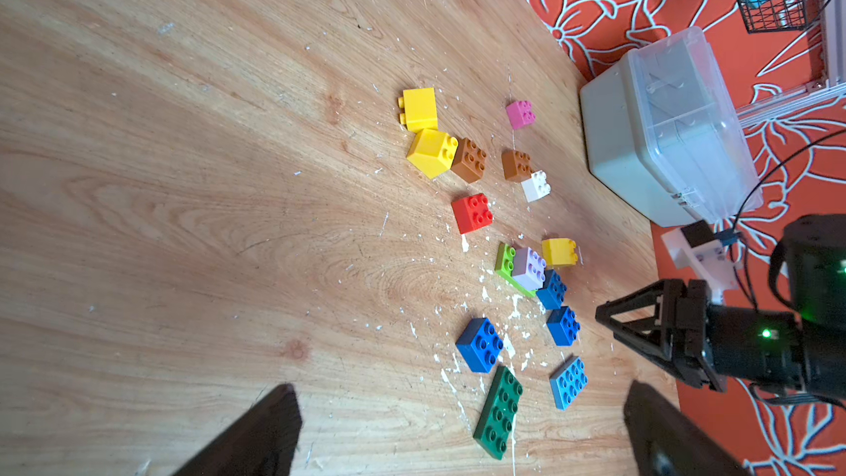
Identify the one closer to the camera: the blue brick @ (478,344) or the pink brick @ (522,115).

the blue brick

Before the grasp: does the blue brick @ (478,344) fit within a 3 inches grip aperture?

yes

